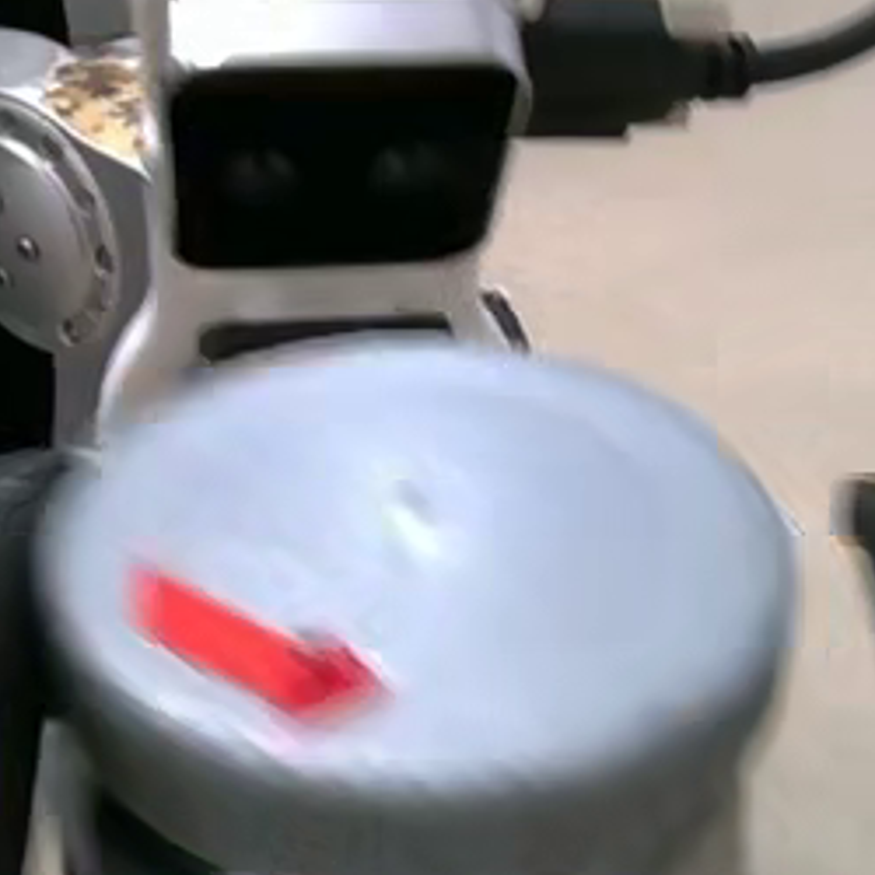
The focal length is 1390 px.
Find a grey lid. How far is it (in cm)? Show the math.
Pixel: (533, 544)
Endpoints: (50, 616), (789, 616)
Apparent span = 789 - 50 = 739 px
Real span ≈ 4.5 cm
Depth = focal length · real span / apparent span = 1390 · 4.5 / 739 = 8.5 cm
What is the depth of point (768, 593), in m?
0.087
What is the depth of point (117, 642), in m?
0.081
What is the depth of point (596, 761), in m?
0.075
